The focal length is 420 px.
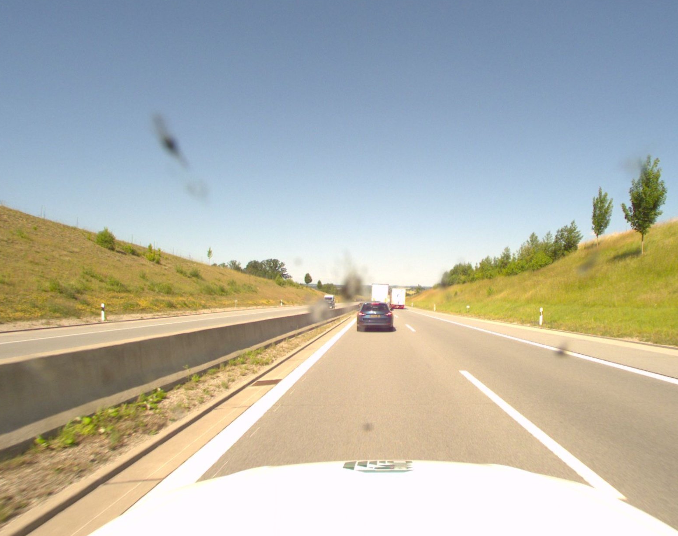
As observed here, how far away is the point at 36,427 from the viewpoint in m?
4.32

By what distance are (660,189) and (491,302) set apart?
71.1 feet

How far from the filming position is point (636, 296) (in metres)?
22.2

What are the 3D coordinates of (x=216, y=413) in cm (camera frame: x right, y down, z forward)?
(-170, 204, 597)

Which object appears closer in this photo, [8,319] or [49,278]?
[8,319]

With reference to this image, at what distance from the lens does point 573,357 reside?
34.6ft

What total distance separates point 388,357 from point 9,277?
2780 centimetres

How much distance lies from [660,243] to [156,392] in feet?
122

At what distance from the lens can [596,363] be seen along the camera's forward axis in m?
9.47

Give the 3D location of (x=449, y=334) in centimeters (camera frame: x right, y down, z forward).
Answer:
(495, 297, 1837)

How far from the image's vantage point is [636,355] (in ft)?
35.2

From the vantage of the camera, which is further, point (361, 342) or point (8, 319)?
point (8, 319)

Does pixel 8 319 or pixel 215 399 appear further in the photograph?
pixel 8 319

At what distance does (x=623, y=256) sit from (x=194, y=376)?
120ft

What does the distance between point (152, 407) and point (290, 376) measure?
10.5 feet

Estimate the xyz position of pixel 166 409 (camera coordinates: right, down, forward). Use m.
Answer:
(-2.34, 1.94, 5.89)

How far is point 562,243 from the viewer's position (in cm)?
5407

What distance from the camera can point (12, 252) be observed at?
33495 millimetres

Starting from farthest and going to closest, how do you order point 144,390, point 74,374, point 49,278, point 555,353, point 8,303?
1. point 49,278
2. point 8,303
3. point 555,353
4. point 144,390
5. point 74,374

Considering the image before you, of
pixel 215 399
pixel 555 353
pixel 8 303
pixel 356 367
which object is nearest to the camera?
pixel 215 399

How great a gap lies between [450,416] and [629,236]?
149ft

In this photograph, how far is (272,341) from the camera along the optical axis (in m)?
13.4

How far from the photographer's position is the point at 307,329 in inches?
780
